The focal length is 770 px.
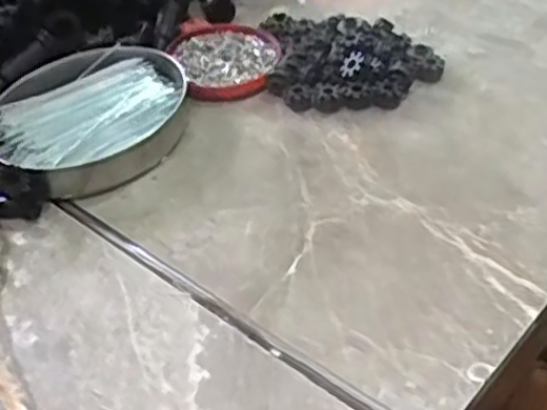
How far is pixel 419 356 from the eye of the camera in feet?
1.178

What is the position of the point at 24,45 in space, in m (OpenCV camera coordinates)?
(-0.163, -0.104, 0.504)

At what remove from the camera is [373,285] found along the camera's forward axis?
15.51 inches

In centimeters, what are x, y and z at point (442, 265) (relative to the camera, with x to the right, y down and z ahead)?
(8.9, 3.2, 40.3)

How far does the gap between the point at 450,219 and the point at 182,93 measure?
0.187 m

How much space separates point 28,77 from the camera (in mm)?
502

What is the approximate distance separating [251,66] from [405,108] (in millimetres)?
113

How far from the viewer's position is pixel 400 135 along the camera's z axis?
48.6cm

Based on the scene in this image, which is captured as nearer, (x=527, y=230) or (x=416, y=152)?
(x=527, y=230)

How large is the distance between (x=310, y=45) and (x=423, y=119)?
0.307ft

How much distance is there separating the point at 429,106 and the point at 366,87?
0.044 metres

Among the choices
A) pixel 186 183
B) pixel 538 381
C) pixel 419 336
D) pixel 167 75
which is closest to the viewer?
pixel 419 336

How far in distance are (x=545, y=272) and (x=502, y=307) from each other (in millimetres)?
33

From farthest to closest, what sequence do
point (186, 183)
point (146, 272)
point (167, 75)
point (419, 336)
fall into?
point (167, 75), point (186, 183), point (146, 272), point (419, 336)

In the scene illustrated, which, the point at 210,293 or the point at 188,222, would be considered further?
the point at 188,222

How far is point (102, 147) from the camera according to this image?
0.470 meters

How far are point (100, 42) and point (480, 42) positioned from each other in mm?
272

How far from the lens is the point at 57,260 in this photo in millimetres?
418

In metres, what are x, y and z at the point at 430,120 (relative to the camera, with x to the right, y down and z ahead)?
(0.102, -0.055, 0.499)

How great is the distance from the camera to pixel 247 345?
37.1cm

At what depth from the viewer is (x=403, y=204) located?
43.9 cm

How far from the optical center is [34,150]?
0.466 m
